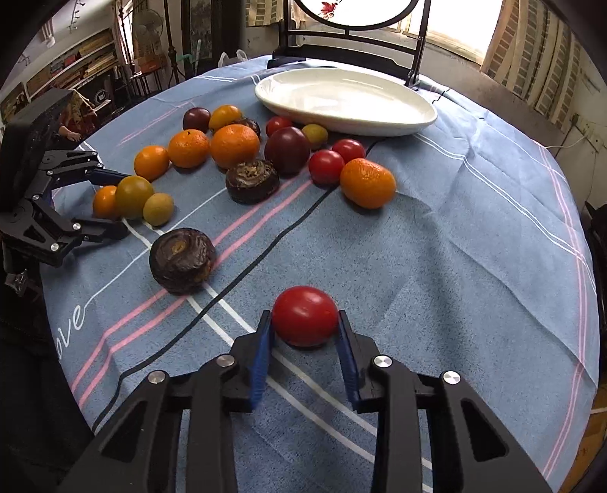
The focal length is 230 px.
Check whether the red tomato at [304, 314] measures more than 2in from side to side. nope
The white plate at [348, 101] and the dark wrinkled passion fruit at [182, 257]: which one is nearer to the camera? dark wrinkled passion fruit
